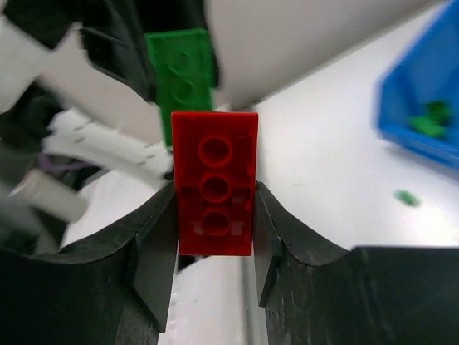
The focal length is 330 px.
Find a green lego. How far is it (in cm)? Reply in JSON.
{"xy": [180, 53], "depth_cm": 17.4}
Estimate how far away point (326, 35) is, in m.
0.714
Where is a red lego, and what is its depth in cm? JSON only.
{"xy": [215, 144], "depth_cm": 12.3}
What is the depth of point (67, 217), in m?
0.950
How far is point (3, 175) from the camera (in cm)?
227.4
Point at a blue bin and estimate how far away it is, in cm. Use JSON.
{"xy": [441, 67], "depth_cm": 48.7}
